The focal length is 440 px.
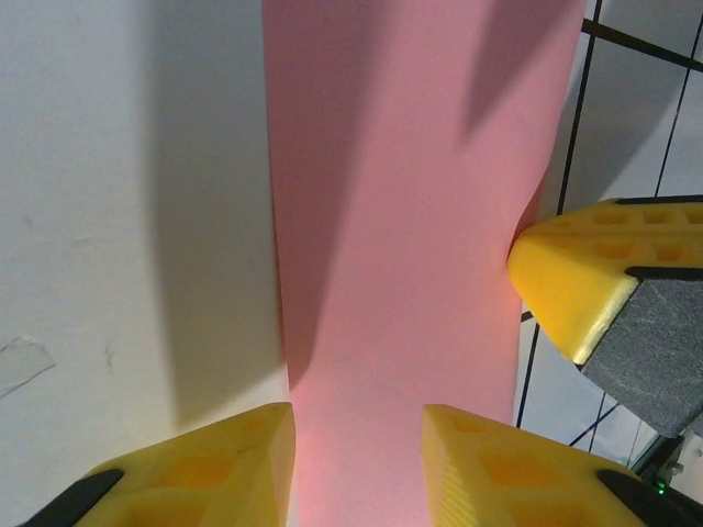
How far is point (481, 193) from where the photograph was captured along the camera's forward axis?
127 mm

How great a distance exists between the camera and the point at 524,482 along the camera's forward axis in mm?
70

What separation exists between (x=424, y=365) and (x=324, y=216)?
63 mm

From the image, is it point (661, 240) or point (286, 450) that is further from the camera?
point (661, 240)

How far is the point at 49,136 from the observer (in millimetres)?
61

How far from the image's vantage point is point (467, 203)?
0.406ft

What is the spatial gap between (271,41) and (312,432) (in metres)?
0.09

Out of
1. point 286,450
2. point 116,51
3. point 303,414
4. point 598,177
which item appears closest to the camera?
point 116,51

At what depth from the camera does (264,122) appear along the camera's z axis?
0.261ft

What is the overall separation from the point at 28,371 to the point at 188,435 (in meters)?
0.03

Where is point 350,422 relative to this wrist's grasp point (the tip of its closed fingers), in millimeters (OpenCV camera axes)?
(-1, 8, 25)

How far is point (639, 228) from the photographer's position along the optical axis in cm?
12.6

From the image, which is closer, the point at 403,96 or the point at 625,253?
the point at 403,96

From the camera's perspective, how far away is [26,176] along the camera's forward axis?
60 millimetres

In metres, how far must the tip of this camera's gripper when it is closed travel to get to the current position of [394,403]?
0.04

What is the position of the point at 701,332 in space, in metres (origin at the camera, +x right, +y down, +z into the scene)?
(0.088, 0.016, 0.107)

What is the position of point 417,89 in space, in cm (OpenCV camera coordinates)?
(1.6, -4.1, 10.1)

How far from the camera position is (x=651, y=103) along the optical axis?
0.18 metres

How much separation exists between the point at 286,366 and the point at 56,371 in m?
0.04

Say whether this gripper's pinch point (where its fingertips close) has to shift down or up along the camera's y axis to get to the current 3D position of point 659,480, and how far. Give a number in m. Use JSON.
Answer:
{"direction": "down", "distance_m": 0.182}

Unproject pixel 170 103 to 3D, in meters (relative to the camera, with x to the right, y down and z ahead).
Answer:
(-0.029, -0.026, 0.069)

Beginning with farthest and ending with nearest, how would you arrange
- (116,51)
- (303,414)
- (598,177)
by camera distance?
(598,177), (303,414), (116,51)

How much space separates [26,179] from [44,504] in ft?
0.18

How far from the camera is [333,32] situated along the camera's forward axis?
3.28 inches

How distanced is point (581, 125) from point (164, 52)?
14.1 cm

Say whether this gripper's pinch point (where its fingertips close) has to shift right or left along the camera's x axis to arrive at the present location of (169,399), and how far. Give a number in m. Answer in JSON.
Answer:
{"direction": "left", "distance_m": 0.036}

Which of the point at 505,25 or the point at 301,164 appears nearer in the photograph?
the point at 301,164
